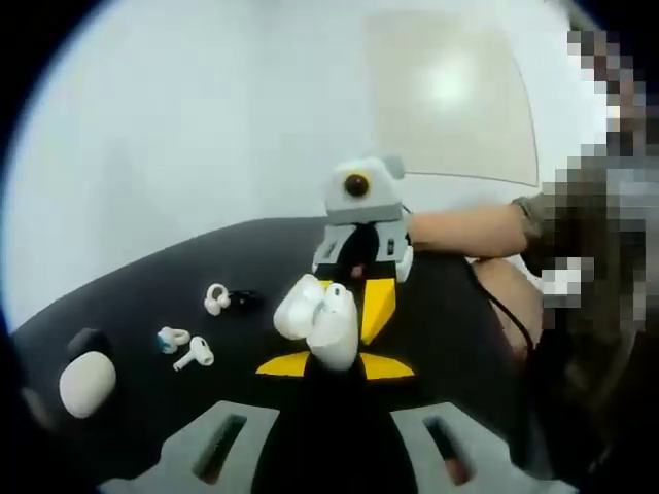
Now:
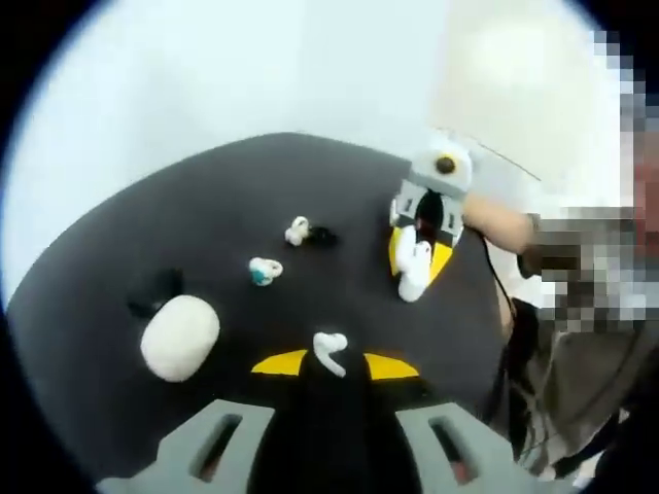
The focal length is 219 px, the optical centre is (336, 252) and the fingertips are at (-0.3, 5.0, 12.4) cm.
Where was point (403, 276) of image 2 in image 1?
[306, 339]
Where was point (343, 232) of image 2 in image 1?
[270, 294]
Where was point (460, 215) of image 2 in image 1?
[404, 236]
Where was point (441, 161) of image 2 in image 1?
[349, 182]
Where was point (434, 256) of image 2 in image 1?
[364, 298]
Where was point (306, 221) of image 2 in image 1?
[224, 289]
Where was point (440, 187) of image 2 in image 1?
[364, 215]
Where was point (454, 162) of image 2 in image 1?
[364, 176]
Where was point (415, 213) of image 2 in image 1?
[338, 257]
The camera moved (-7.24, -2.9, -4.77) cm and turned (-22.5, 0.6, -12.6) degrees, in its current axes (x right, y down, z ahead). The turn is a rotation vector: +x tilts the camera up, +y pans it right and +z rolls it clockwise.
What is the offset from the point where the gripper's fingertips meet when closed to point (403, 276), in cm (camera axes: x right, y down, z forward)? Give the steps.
In image 1: (306, 339)
Lens distortion: small
Corrected for the turn = (306, 339) rotated by (22.5, -0.6, 12.6) degrees = (298, 241)
Disparity in x = 298 - 403 = -105 px
Pixels from centre = 298 - 336 = -38 px
Depth = (focal length · move right - pixels from centre · move ahead) / disparity = (219 · (-7.24) - (-38) · (-4.77)) / (-105) = (-1585.56 - 181.26) / (-105) = -1766.82 / (-105) = 16.8 cm
Right of the camera ≈ 5.4 cm
Down from the camera ≈ 1.9 cm
Offset = (right, down, depth) - fingertips = (5.4, 1.9, 16.8) - (-0.3, 5.0, 12.4) = (5.7, -3.1, 4.4) cm
Would the fingertips close on that exact spot? no
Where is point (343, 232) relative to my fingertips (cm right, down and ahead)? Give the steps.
In image 1: (270, 294)
Lens distortion: small
Corrected for the turn = (270, 294) rotated by (22.5, -0.6, 12.6) degrees = (268, 191)
Disparity in x = 268 - 343 = -75 px
Pixels from centre = 268 - 336 = -68 px
Depth = (focal length · move right - pixels from centre · move ahead) / disparity = (219 · (-7.24) - (-68) · (-4.77)) / (-75) = (-1585.56 - 324.36) / (-75) = -1909.92 / (-75) = 25.5 cm
Right of the camera = (x - centre x) · depth / focal length = (343 - 336) · 25.5 / 219 = 0.8 cm
Down from the camera = (y - centre y) · depth / focal length = (232 - 252) · 25.5 / 219 = -2.3 cm
Offset = (right, down, depth) - fingertips = (0.8, -2.3, 25.5) - (-0.3, 5.0, 12.4) = (1.1, -7.3, 13.1) cm
Would the fingertips close on that exact spot? no
